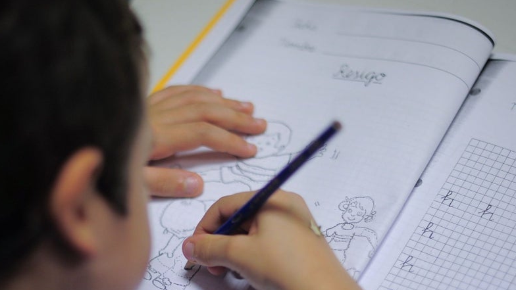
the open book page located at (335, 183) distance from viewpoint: 604 mm
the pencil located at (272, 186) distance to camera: 565 mm
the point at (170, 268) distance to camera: 588 mm
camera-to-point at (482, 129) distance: 613 mm
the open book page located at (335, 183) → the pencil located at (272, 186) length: 57 mm
